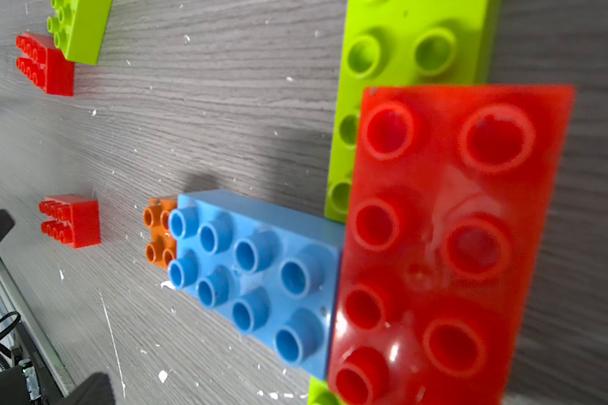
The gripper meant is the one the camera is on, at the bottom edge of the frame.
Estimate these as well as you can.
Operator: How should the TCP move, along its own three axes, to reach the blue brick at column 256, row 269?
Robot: Left 0.6 cm, up 3.3 cm, forward 0.8 cm.
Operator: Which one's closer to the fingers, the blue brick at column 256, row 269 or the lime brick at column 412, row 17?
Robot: The blue brick.
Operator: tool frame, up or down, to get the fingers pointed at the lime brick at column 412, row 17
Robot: Up.
